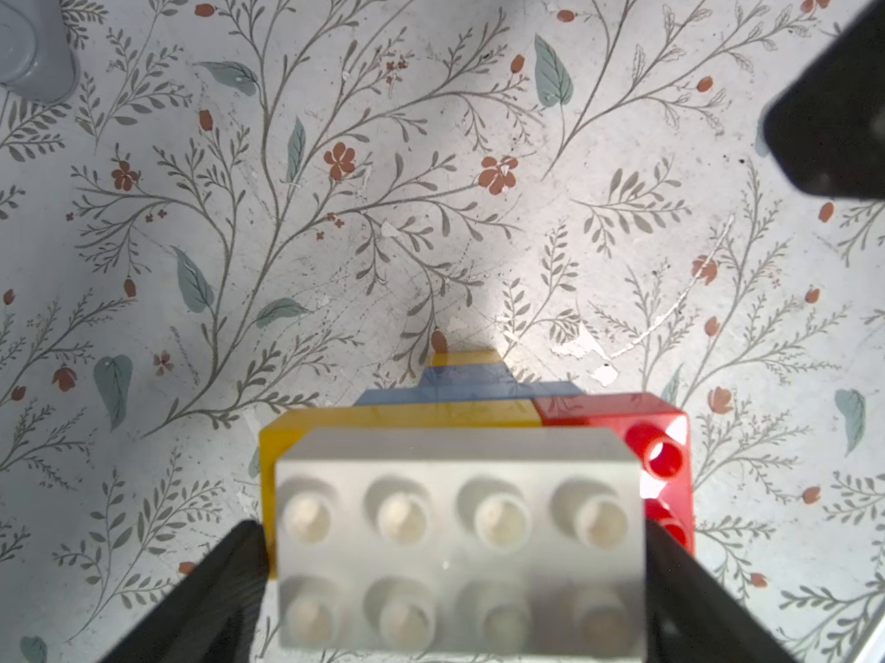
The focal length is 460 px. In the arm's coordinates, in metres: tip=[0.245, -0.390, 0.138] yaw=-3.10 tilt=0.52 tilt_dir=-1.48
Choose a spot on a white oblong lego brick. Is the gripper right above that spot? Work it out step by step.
White oblong lego brick: pixel (591, 516)
Spot straight below the gripper: (443, 542)
Error right in the picture ≈ 0.025 m
Error up in the picture ≈ 0.013 m
Picture right, in the arm's axes = (cos(yaw), sin(yaw)) = (cos(-3.10), sin(-3.10)) = (-0.999, -0.042)
Picture up, in the arm's axes = (-sin(yaw), cos(yaw)) = (0.042, -0.999)
Move = error right · picture right + error up · picture up = 0.025 · (-0.999, -0.042) + 0.013 · (0.042, -0.999) = (-0.024, -0.014) m
Goal = tip + move = (0.245, -0.390) + (-0.024, -0.014) = (0.221, -0.404) m
Length of the move = √((-0.024)² + (-0.014)²) = 0.028 m
Lined up (within 0.02 m)? 0.028 ≥ 0.02, so no
